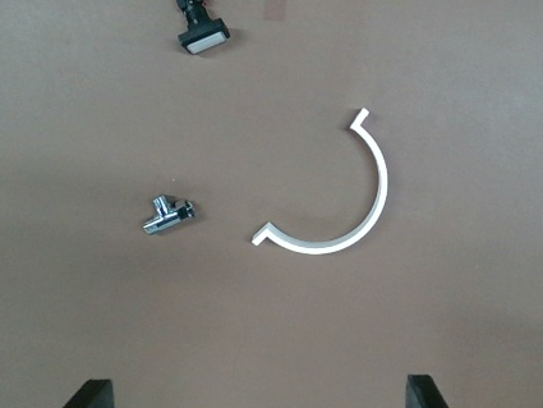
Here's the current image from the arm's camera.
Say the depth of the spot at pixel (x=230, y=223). Approximately 580 mm.
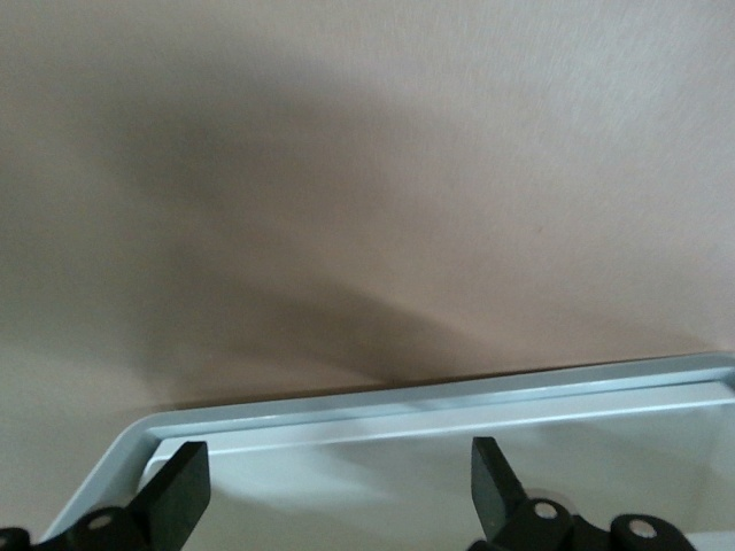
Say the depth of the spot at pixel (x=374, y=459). Approximately 187 mm.
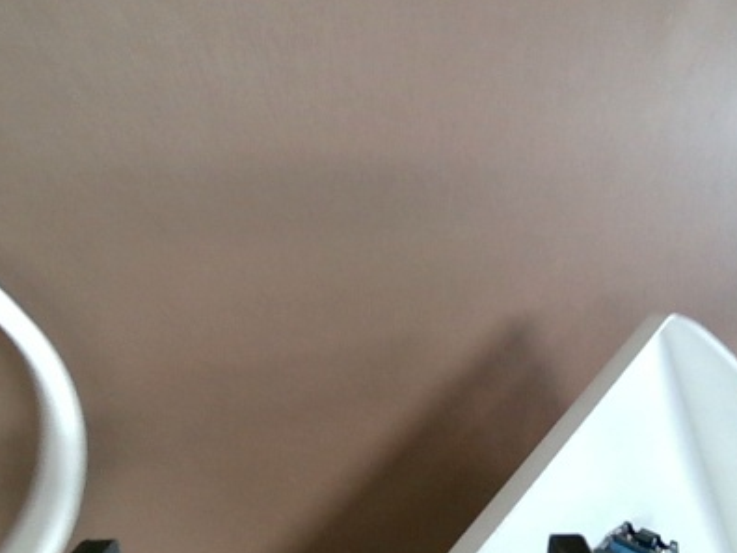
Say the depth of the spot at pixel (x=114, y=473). Approximately 276 mm.
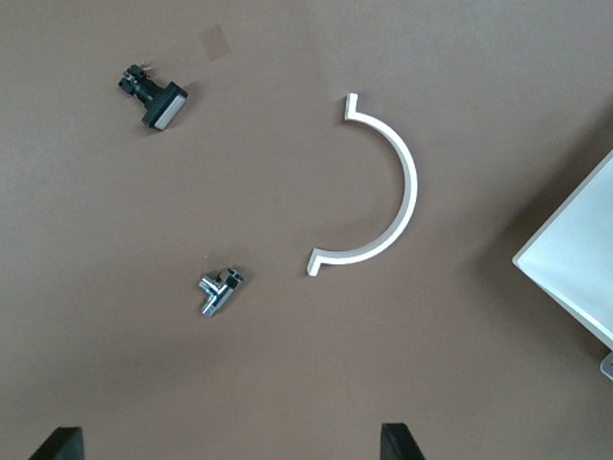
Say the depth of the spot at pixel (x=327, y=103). Approximately 533 mm.
